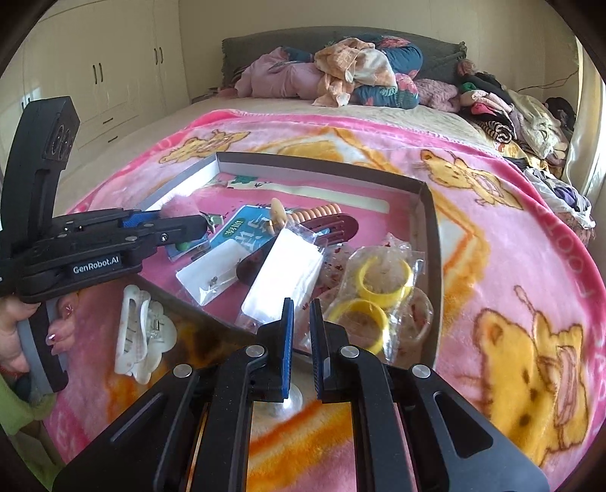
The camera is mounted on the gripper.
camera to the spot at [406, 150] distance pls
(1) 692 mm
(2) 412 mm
2
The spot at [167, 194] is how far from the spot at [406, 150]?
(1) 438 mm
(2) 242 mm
1
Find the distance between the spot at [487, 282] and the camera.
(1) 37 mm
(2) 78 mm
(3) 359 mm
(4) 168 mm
4
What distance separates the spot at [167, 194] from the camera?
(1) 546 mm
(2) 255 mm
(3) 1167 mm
2
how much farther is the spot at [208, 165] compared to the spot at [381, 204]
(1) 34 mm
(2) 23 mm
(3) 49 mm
3
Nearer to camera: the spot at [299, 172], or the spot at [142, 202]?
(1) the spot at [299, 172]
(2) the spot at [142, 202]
2
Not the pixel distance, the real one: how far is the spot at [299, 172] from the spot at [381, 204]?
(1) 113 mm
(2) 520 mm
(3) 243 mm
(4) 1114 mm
1
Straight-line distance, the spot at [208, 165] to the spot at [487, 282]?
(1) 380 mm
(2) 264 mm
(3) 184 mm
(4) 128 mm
1
